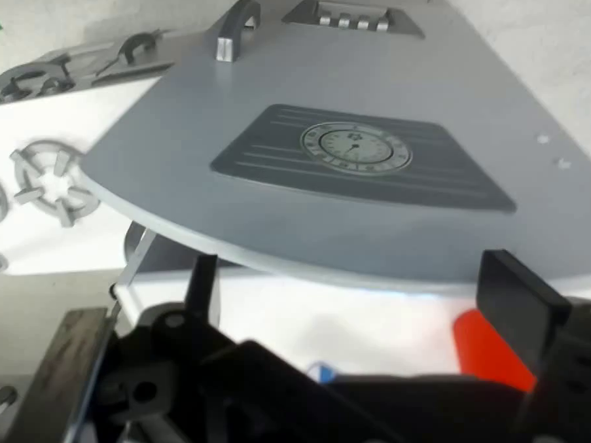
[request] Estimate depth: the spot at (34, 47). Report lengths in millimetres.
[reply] Approximately 1085 millimeters.
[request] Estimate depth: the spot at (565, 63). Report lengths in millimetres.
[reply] Approximately 1006 millimeters.
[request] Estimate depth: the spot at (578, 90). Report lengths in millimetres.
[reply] Approximately 1032 millimeters.
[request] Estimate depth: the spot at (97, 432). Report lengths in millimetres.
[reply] Approximately 82 millimeters.
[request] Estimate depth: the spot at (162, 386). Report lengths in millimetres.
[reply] Approximately 111 millimeters.
